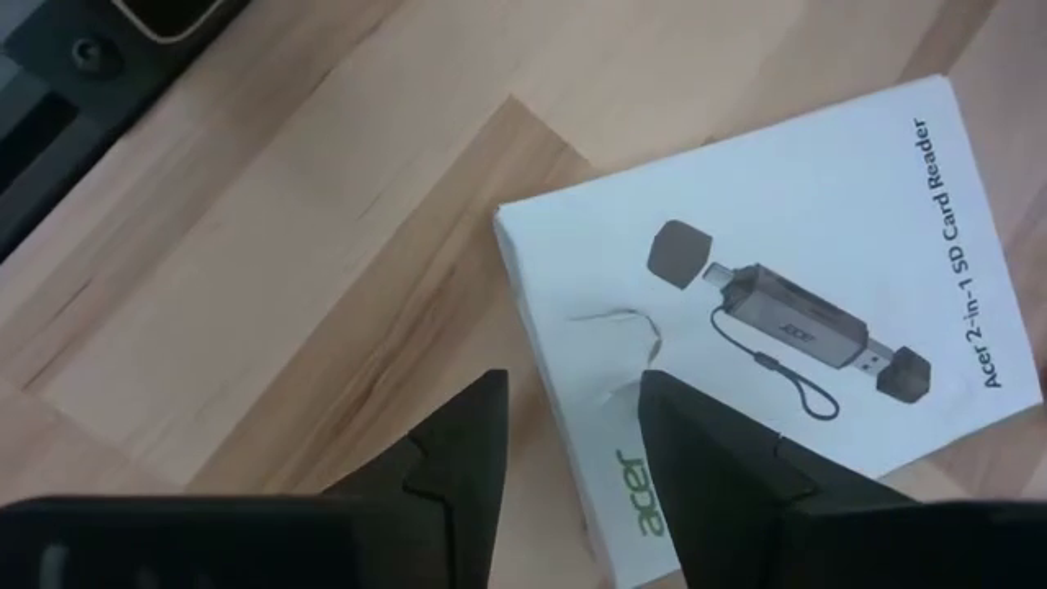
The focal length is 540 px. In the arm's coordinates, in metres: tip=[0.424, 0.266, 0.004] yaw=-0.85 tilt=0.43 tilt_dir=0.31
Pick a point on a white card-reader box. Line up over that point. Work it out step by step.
White card-reader box: at (769, 329)
Going straight down, the gripper lands at: (571, 384)
Gap right in the image ≈ 0.045 m
Gap up in the image ≈ 0.012 m
Image right, in the arm's axes = (cos(yaw), sin(yaw)) = (cos(-0.85), sin(-0.85)) = (0.660, -0.751)
Image up, in the arm's axes = (-sin(yaw), cos(yaw)) = (0.751, 0.660)
Move = gap right * image right + gap up * image up = 0.045 * (0.660, -0.751) + 0.012 * (0.751, 0.660) = (0.039, -0.026) m
Goal = tip + move = (0.424, 0.266) + (0.039, -0.026) = (0.463, 0.240) m
Length of the move = sqrt(0.039^2 + (-0.026)^2) = 0.047 m
Lined up to begin with (within 0.02 m)? 0.047 >= 0.02, so no
